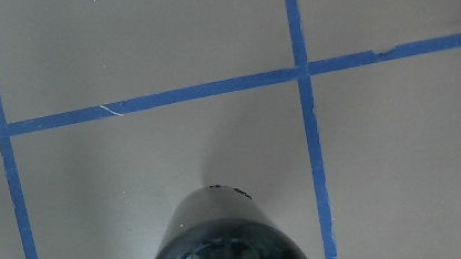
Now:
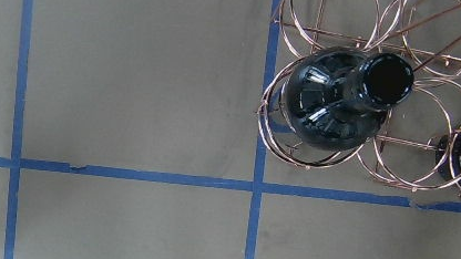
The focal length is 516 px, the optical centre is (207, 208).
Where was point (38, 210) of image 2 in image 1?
[345, 123]
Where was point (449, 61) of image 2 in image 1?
out of view
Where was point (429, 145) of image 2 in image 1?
out of view
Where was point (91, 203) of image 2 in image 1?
[412, 93]
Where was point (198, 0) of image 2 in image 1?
out of view
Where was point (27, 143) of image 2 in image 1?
[311, 40]
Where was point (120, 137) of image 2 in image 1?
out of view
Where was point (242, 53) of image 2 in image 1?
out of view
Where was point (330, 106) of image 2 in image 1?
out of view
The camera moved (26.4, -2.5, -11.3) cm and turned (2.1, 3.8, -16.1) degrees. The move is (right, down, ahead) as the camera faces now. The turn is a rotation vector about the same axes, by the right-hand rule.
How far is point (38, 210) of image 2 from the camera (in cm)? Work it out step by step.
Match in image 1: (345, 123)
Lens distortion: small
Corrected for the turn = (345, 123) rotated by (-2.1, -3.8, 16.1) degrees = (324, 179)
Shift in x = 324 - 38 = 286 px
Pixels from centre = 324 - 207 = 117 px
Depth = (focal length * move right - pixels from centre * move ahead) / shift = (516 * 26.4 - 117 * (-11.3)) / 286 = (13622.4 - (-1322.1)) / 286 = 14944.5 / 286 = 52.3 cm
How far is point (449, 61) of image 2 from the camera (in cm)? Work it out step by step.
Match in image 1: out of view, so can't triangulate
Estimated depth ≈ 49.8 cm
